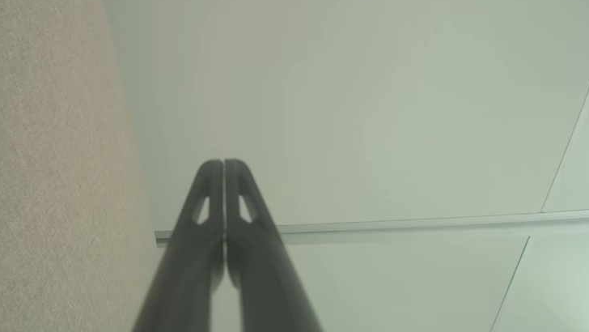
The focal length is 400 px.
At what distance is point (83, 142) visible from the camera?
1.011ft

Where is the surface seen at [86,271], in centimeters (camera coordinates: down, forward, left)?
(8.6, 30.9, 16.6)

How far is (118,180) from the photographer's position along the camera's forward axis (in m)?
0.399

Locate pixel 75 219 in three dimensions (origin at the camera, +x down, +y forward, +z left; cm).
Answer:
(4.2, 28.9, 16.6)

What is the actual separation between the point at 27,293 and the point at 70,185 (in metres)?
0.082

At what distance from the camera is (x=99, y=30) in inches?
13.89

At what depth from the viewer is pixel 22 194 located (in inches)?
8.76

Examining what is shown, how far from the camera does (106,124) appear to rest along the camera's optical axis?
364 millimetres

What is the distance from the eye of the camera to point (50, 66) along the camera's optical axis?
25.4 cm

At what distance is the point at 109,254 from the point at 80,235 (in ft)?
0.221

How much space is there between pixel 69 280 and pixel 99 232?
59 mm

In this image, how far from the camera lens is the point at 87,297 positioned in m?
0.310

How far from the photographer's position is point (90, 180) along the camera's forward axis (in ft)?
1.048

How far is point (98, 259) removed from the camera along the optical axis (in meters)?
0.333

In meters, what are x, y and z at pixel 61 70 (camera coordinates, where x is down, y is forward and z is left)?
(-0.070, 0.271, 0.175)
